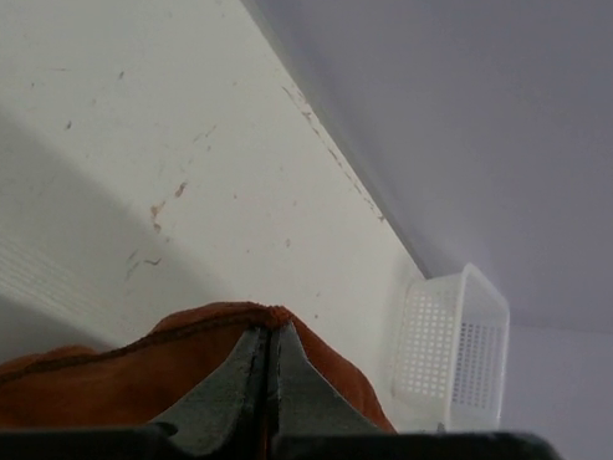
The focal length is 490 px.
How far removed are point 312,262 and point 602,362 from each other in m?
0.702

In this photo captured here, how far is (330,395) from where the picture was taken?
85 mm

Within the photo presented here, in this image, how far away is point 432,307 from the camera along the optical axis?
2.534 ft

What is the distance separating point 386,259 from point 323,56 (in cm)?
33.1

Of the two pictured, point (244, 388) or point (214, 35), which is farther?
point (214, 35)

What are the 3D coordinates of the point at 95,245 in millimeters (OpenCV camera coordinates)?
(-154, 11, 349)

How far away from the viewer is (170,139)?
1.333ft

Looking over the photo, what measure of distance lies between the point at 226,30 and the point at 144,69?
111mm

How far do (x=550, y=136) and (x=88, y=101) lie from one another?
0.478 metres

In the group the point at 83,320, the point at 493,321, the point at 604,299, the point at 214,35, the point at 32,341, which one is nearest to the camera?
the point at 32,341

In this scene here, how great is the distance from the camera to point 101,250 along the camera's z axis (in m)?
0.353

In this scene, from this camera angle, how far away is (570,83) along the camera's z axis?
19.03 inches

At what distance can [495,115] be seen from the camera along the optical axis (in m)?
0.550

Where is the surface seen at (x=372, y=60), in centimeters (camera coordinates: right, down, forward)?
(7.2, -18.6, 53.6)

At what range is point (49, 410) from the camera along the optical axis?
0.249 metres

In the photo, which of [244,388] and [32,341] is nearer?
[244,388]

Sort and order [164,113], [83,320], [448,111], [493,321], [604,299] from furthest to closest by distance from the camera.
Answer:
[493,321]
[604,299]
[448,111]
[164,113]
[83,320]

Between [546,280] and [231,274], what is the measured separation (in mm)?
613

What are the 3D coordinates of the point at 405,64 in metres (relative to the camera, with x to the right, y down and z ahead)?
(0.107, -0.179, 0.527)

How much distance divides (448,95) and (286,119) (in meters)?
0.183

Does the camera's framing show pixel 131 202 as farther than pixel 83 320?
Yes

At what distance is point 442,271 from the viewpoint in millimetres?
891

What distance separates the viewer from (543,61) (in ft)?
1.548
